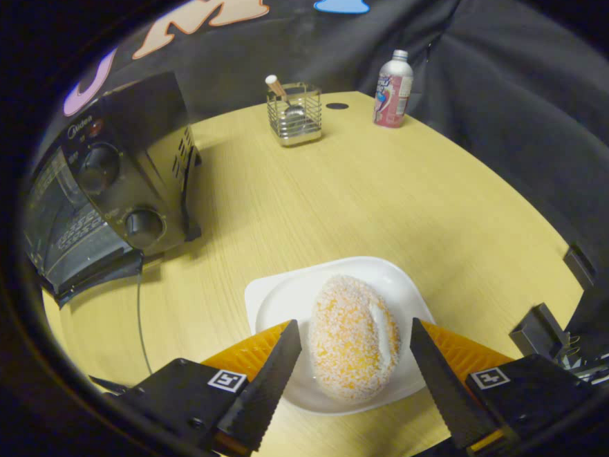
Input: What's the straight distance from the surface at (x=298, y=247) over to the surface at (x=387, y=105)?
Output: It's about 0.340 metres.
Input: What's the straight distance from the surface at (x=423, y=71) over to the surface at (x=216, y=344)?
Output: It's about 0.973 metres.
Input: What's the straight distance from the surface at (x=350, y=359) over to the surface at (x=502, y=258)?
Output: It's about 0.214 metres.
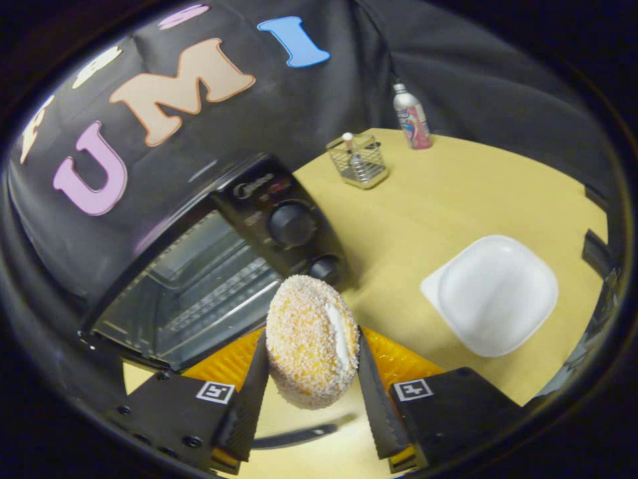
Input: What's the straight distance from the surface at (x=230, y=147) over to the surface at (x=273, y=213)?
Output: It's about 0.521 metres.
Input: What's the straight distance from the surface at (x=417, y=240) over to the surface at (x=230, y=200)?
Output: It's about 0.237 metres.
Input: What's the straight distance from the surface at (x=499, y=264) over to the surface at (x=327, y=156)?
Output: It's about 0.578 metres.
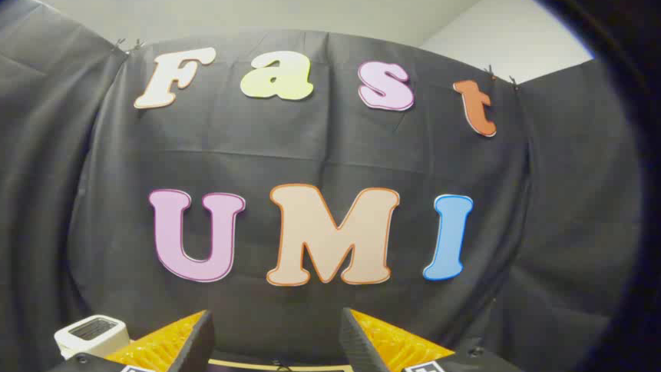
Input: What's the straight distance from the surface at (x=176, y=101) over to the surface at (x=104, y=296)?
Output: It's about 0.841 metres.
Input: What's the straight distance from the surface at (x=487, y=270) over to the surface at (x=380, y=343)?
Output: It's about 0.915 metres.
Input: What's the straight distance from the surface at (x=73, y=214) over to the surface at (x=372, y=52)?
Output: It's about 1.323 metres.
